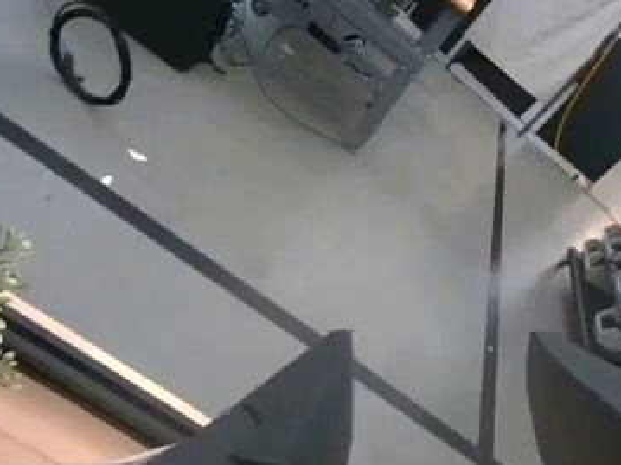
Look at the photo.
**Depth of the surface at x=343, y=260 from the viewer (m)? Tell me briefly.**
The camera depth at the surface at x=343, y=260 is 2.04 metres.

**From the camera, how far is the surface at x=224, y=128 (m)? Use a full sentence.**
The surface at x=224, y=128 has a depth from the camera of 2.17 metres.

**Does the gap between the lens and the surface at x=542, y=419 exceed 0.2 metres? Write 1 for yes and 0 for no.**
0

**Let me check the distance from the surface at x=170, y=57 to the surface at x=224, y=128. Give it in m. Use a full sentence.**
The 3D distance between the surface at x=170, y=57 and the surface at x=224, y=128 comes to 0.35 metres.

**Is the gap between the camera and the surface at x=19, y=87 smaller than 0.8 metres? Write 1 for yes and 0 for no.**
0

**Looking at this photo, is the surface at x=139, y=438 farther from the camera than the surface at x=170, y=57? Write 1 for yes and 0 for no.**
0

